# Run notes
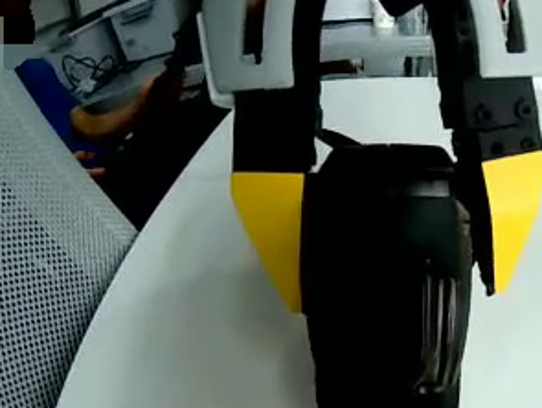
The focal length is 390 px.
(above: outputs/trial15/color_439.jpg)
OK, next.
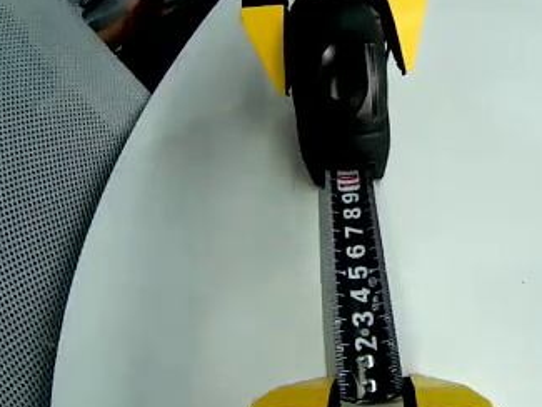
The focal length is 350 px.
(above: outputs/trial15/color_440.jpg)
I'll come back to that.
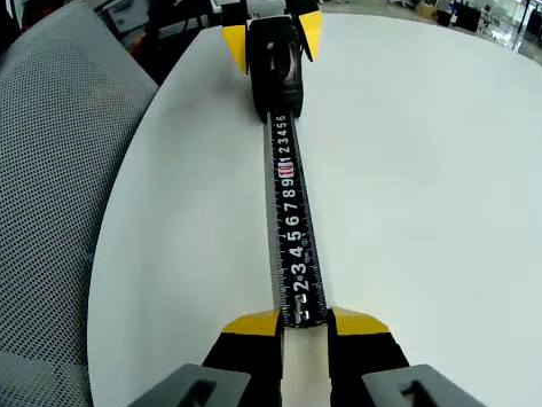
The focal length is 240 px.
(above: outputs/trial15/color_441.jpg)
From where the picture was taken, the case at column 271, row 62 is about 17.5 centimetres away.
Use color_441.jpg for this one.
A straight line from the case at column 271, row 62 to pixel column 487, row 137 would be 23.6 centimetres long.
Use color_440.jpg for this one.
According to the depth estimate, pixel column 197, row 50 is 34.0 centimetres from the camera.
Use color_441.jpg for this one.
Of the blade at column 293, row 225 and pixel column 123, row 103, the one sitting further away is pixel column 123, row 103.
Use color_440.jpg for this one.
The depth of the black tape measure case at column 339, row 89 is 14.7 centimetres.
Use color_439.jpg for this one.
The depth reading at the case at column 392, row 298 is 9.3 centimetres.
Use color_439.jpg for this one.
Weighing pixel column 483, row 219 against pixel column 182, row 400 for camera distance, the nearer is pixel column 483, row 219.
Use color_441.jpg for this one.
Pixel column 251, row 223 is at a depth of 16.1 centimetres.
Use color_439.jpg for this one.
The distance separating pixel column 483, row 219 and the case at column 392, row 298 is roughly 4.1 centimetres.
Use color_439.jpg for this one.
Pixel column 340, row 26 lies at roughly 103.3 centimetres from the camera.
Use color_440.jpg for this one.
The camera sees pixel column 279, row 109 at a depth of 23.6 centimetres.
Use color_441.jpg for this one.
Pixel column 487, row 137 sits 17.7 centimetres from the camera.
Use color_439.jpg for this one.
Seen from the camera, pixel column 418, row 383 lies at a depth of 9.1 centimetres.
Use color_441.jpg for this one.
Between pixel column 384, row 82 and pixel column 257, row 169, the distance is 18.9 centimetres.
